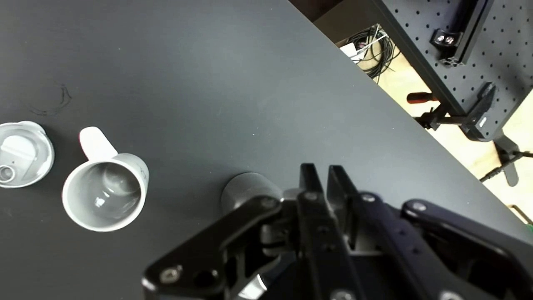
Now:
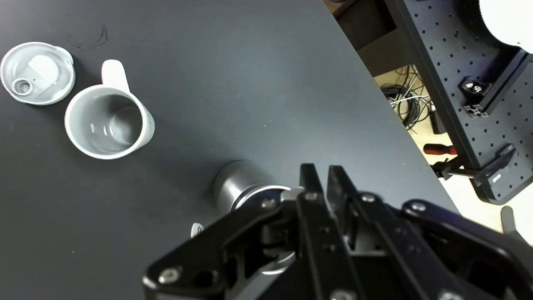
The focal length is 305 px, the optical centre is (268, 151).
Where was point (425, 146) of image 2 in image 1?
[408, 96]
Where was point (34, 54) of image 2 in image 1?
[3, 137]
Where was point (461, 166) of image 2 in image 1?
[447, 114]
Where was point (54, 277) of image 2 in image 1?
out of view
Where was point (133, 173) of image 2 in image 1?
[142, 218]
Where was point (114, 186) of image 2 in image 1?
[128, 235]
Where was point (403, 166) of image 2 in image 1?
[393, 130]
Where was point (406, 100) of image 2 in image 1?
[377, 41]
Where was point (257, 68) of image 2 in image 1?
[230, 80]
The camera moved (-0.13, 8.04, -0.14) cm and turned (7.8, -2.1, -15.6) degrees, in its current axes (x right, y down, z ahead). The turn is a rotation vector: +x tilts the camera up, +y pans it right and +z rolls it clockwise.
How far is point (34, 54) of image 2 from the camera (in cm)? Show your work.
Match in image 1: (3, 137)
Lens distortion: small
Without the rotation = (3, 137) rotated by (-7.8, 2.1, 15.6) degrees = (32, 111)
Parallax in y = 111 − 54 = 57 px
Pixels from centre = 111 − 151 = -40 px
Depth = (focal length × move down − pixels from centre × move ahead) ÷ parallax = (305 × 8.04 − (-40) × (-0.14)) ÷ 57 = (2452.2 − 5.6) ÷ 57 = 2446.6 ÷ 57 = 42.9 cm
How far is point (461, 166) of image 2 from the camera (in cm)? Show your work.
Match in image 1: (447, 114)
Lens distortion: small
Without the rotation = (447, 114) rotated by (-7.8, 2.1, 15.6) degrees = (461, 207)
Parallax in y = 207 − 166 = 41 px
Pixels from centre = 207 − 151 = 56 px
Depth = (focal length × move down − pixels from centre × move ahead) ÷ parallax = (305 × 8.04 − 56 × (-0.14)) ÷ 41 = (2452.2 − (-7.84)) ÷ 41 = 2460.04 ÷ 41 = 60.0 cm
